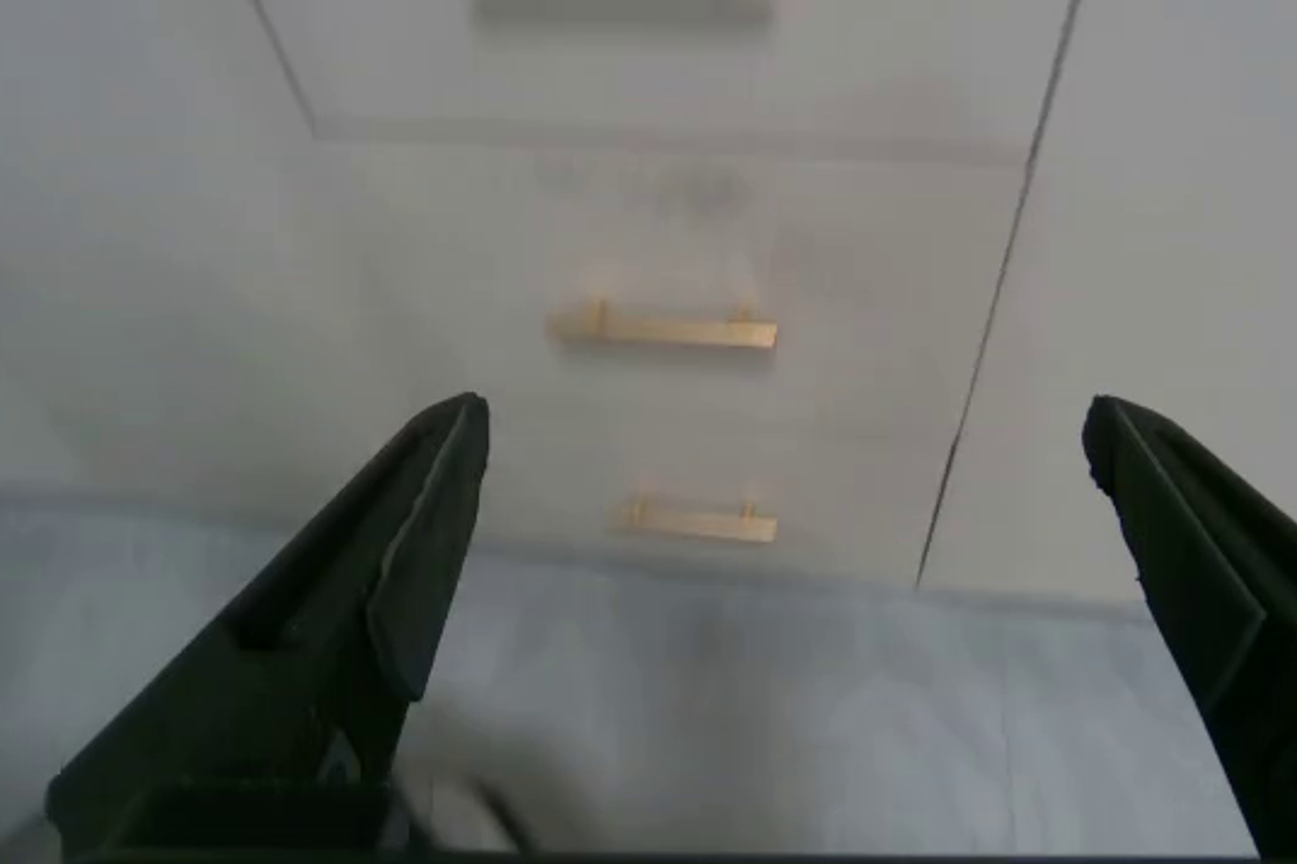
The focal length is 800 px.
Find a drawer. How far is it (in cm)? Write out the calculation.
Pixel: (734, 73)
Endpoints: (296, 81), (1046, 81)
Apparent size = 1046 − 296 = 750 px
Real size ≈ 40.8 cm
Distance = focal length × real size ÷ apparent size = 800 × 40.8 ÷ 750 = 43.5 cm
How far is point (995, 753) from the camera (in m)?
0.705
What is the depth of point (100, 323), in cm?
64.6
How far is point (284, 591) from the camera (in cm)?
8.6
